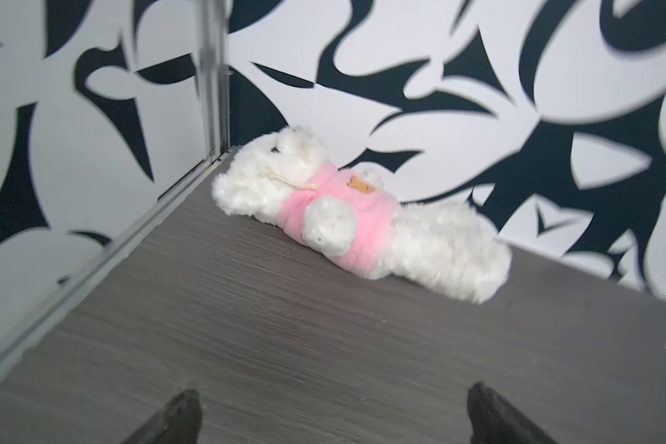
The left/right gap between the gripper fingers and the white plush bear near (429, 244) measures 9.2 cm right.
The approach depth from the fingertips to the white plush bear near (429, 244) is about 17.6 cm.
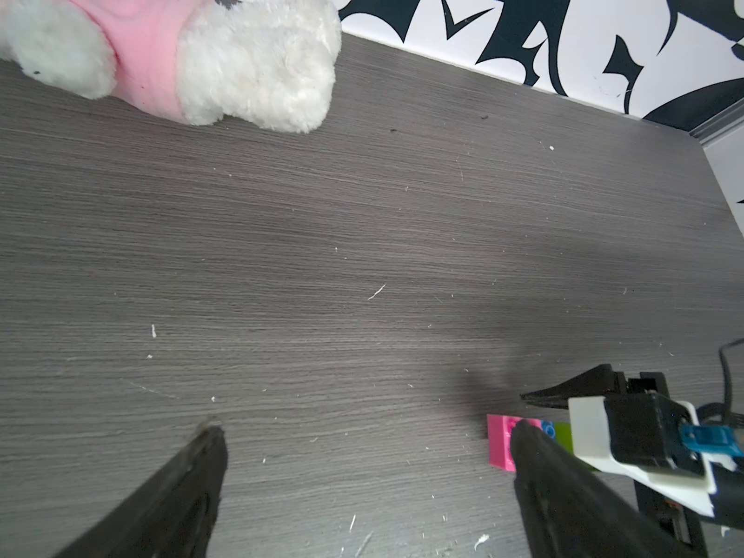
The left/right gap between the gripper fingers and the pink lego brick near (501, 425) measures 11.7 cm right.
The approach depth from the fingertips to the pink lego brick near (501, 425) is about 12.0 cm.
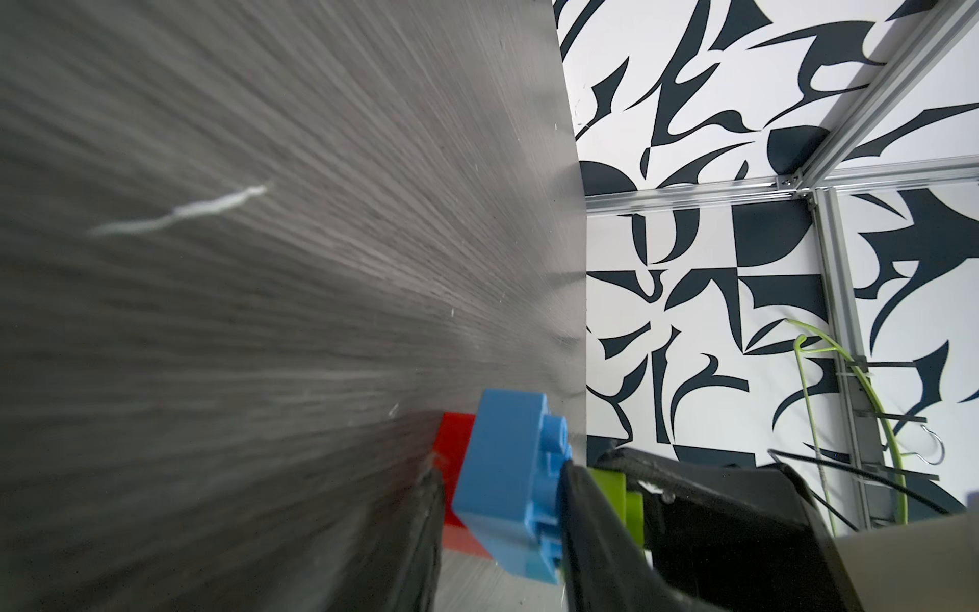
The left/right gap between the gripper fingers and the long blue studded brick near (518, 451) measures 0.5 cm right.
